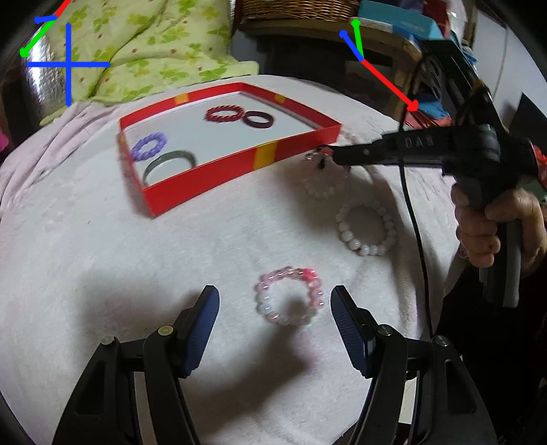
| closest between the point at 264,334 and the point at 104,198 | The point at 264,334. |
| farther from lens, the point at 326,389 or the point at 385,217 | The point at 385,217. |
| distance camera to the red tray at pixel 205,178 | 177 millimetres. |
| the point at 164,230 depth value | 162 millimetres. |
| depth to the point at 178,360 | 62 millimetres. |
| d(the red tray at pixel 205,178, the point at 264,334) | 137 millimetres. |
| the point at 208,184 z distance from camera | 184 millimetres. |
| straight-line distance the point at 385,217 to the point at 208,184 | 176 millimetres. |
